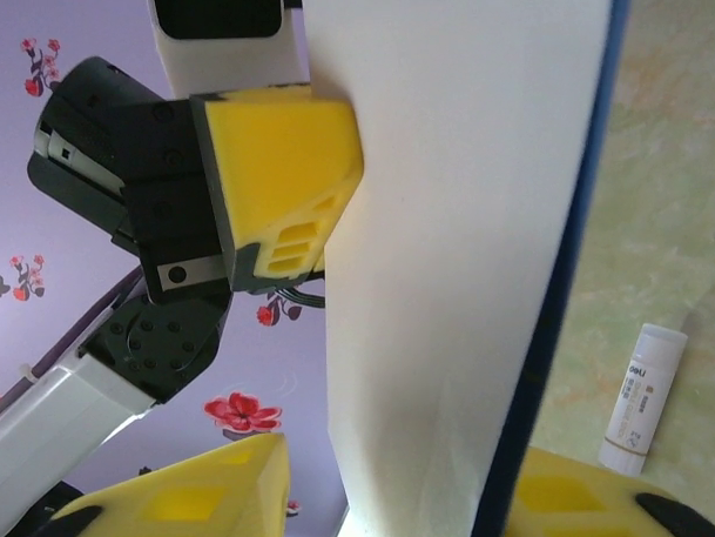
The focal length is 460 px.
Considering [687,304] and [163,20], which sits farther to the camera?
[687,304]

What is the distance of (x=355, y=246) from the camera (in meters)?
0.102

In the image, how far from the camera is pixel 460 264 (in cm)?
6.4

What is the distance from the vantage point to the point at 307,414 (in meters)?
0.720

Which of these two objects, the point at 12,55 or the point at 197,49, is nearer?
the point at 197,49

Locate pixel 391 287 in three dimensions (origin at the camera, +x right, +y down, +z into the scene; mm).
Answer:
(6, 4, 86)

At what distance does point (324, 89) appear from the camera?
0.104m

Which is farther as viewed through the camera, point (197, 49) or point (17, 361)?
point (17, 361)

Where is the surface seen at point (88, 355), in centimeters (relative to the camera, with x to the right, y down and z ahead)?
(-14.5, 4.7, 24.4)

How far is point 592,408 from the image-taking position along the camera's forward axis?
0.349 meters

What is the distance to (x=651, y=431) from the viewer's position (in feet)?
0.944

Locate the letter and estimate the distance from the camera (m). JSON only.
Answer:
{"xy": [460, 223], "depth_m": 0.063}

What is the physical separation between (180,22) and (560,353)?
37.8 cm

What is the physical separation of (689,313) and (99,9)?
65.0cm

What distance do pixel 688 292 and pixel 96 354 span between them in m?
0.368

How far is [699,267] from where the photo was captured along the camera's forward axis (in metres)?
0.299

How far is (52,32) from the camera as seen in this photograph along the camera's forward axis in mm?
522

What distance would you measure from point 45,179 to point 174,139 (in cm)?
11.2
